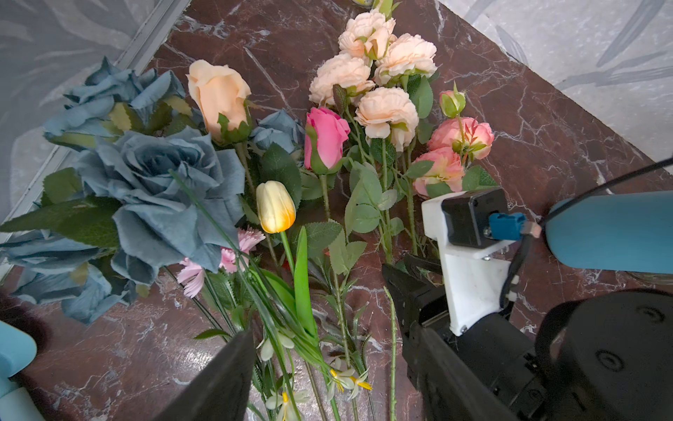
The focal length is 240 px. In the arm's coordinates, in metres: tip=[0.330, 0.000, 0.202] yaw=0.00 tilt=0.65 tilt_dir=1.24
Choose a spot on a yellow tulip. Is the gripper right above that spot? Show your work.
Yellow tulip: pixel (277, 212)
Spot straight below the gripper: (302, 287)
Offset right in the picture ≈ -0.025 m
Offset up in the picture ≈ 0.062 m
Picture right, in the arm's axes = (cos(yaw), sin(yaw)) = (cos(0.00), sin(0.00)) = (1.000, 0.000)
Picture up, in the arm's axes = (-sin(yaw), cos(yaw)) = (0.000, 1.000)
Move = offset right × picture right + offset up × picture up = -0.025 × (1.000, 0.000) + 0.062 × (0.000, 1.000) = (-0.025, 0.062) m
Target = tip + move = (0.330, 0.000) + (-0.025, 0.062) = (0.305, 0.062) m
Distance to move = √((-0.025)² + 0.062²) = 0.067 m
Lined up (within 0.02 m)? 0.067 ≥ 0.02, so no
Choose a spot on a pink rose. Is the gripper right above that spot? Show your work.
Pink rose: pixel (333, 129)
Spot straight below the gripper: (302, 287)
Offset right in the picture ≈ 0.024 m
Offset up in the picture ≈ 0.136 m
Picture right, in the arm's axes = (cos(yaw), sin(yaw)) = (cos(0.00), sin(0.00)) = (1.000, 0.000)
Picture up, in the arm's axes = (-sin(yaw), cos(yaw)) = (0.000, 1.000)
Move = offset right × picture right + offset up × picture up = 0.024 × (1.000, 0.000) + 0.136 × (0.000, 1.000) = (0.024, 0.136) m
Target = tip + move = (0.330, 0.000) + (0.024, 0.136) = (0.354, 0.136) m
Distance to move = √(0.024² + 0.136²) = 0.138 m
Lined up (within 0.02 m)? 0.138 ≥ 0.02, so no
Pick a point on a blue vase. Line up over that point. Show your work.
Blue vase: pixel (613, 233)
Spot straight below the gripper: (302, 287)
Offset right in the picture ≈ 0.380 m
Offset up in the picture ≈ 0.048 m
Picture right, in the arm's axes = (cos(yaw), sin(yaw)) = (cos(0.00), sin(0.00)) = (1.000, 0.000)
Picture up, in the arm's axes = (-sin(yaw), cos(yaw)) = (0.000, 1.000)
Move = offset right × picture right + offset up × picture up = 0.380 × (1.000, 0.000) + 0.048 × (0.000, 1.000) = (0.380, 0.048) m
Target = tip + move = (0.330, 0.000) + (0.380, 0.048) = (0.710, 0.048) m
Distance to move = √(0.380² + 0.048²) = 0.383 m
Lined up before moving (within 0.02 m)? 0.383 ≥ 0.02, so no
